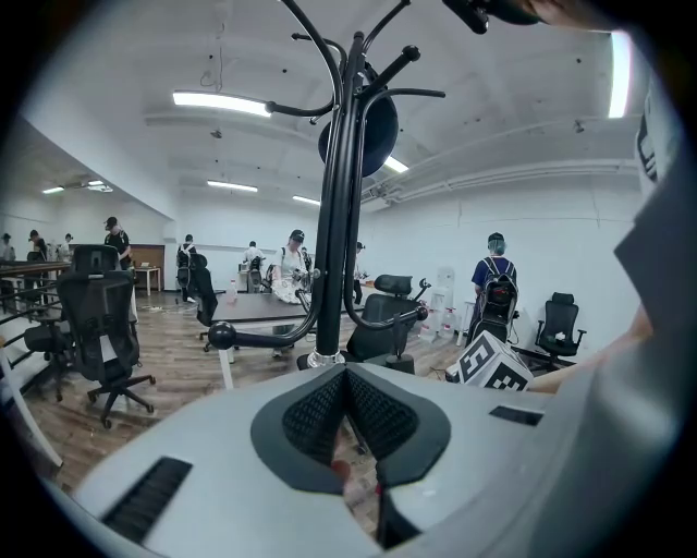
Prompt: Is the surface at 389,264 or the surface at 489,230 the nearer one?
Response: the surface at 489,230

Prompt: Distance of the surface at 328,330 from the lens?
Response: 0.21 meters

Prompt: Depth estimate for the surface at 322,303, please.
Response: 0.21 meters

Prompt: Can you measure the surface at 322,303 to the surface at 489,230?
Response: 3.61 meters

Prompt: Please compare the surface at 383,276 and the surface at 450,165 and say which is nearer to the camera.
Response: the surface at 383,276

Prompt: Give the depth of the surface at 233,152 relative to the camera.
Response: 2.63 meters

